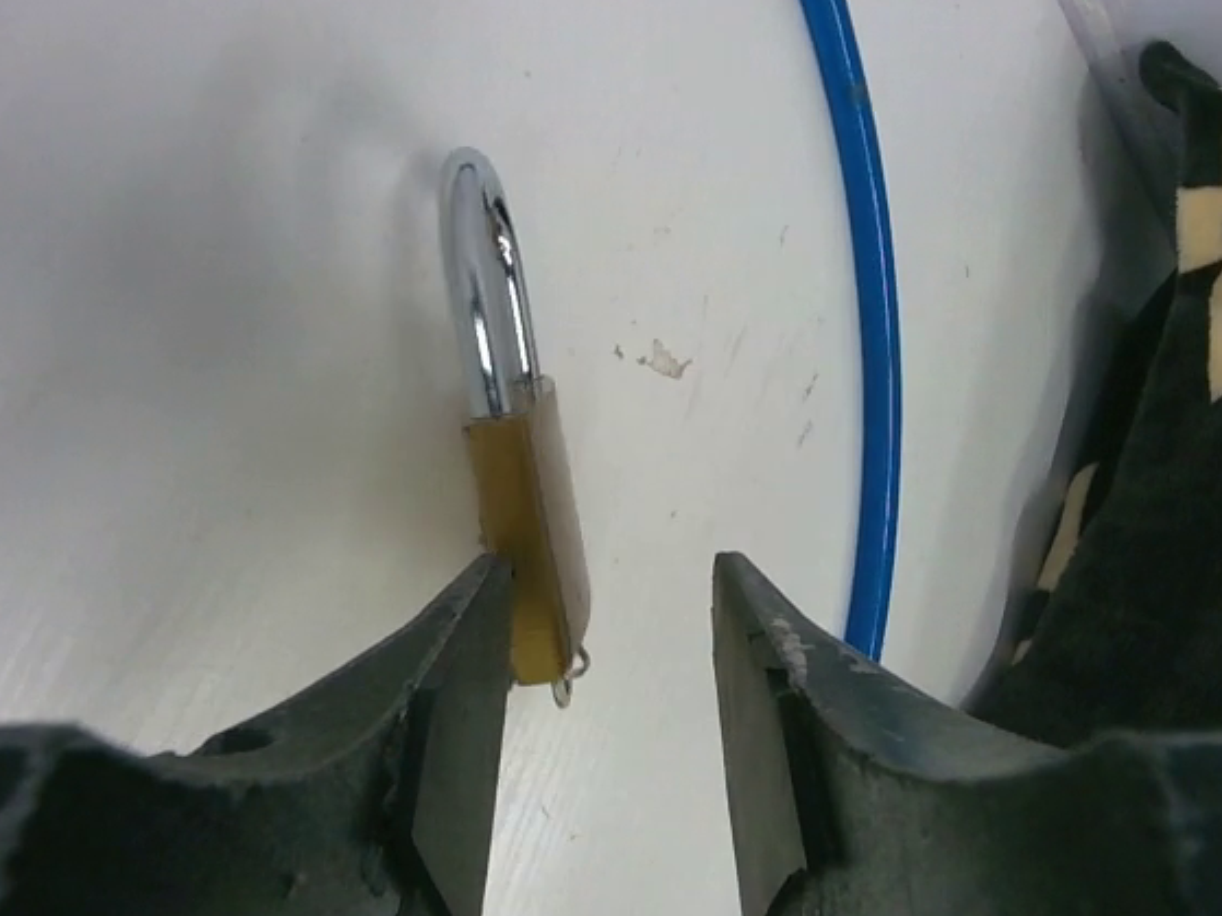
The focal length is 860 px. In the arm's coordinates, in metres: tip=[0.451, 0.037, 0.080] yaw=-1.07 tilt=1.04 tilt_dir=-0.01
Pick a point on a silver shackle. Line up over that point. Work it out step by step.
Silver shackle: at (482, 254)
Where the gripper would land: (433, 537)
Gap right in the image ~ 0.006 m
Gap up in the image ~ 0.064 m
Image right, in the arm's axes = (cos(yaw), sin(yaw)) = (cos(-1.07), sin(-1.07)) = (0.480, -0.877)
Image up, in the arm's axes = (-sin(yaw), cos(yaw)) = (0.877, 0.480)
Move = gap right * image right + gap up * image up = 0.006 * (0.480, -0.877) + 0.064 * (0.877, 0.480) = (0.059, 0.025) m
Goal = tip + move = (0.451, 0.037) + (0.059, 0.025) = (0.510, 0.062) m
Length of the move = sqrt(0.059**2 + 0.025**2) = 0.064 m
Lined up before the move (within 0.02 m)? 0.064 >= 0.02, so no
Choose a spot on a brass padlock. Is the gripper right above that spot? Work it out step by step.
Brass padlock: at (514, 440)
Where the gripper would land: (433, 537)
Gap right in the image ~ 0.004 m
Gap up in the image ~ 0.023 m
Image right, in the arm's axes = (cos(yaw), sin(yaw)) = (cos(-1.07), sin(-1.07)) = (0.480, -0.877)
Image up, in the arm's axes = (-sin(yaw), cos(yaw)) = (0.877, 0.480)
Move = gap right * image right + gap up * image up = 0.004 * (0.480, -0.877) + 0.023 * (0.877, 0.480) = (0.022, 0.008) m
Goal = tip + move = (0.451, 0.037) + (0.022, 0.008) = (0.473, 0.045) m
Length of the move = sqrt(0.022**2 + 0.008**2) = 0.023 m
Lined up (within 0.02 m)? 0.023 >= 0.02, so no
